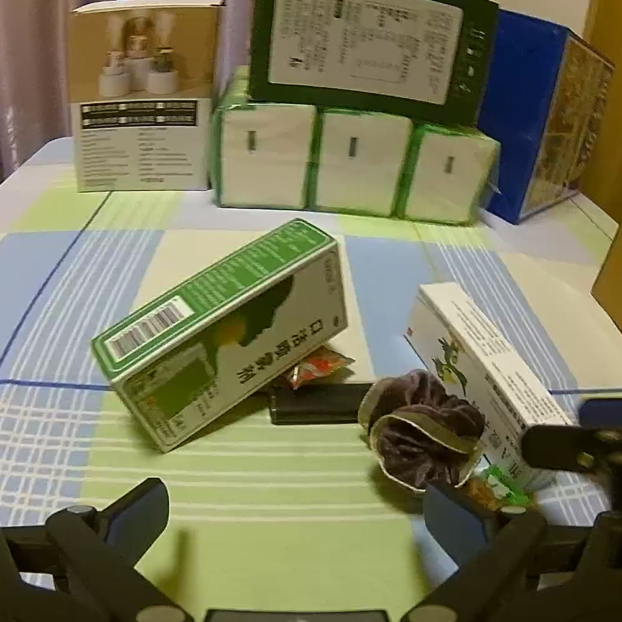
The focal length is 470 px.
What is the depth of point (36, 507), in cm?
17.7
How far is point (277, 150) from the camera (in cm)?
35.6
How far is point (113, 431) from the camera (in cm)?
21.3
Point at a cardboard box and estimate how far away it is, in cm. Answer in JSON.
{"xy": [242, 321], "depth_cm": 19.3}
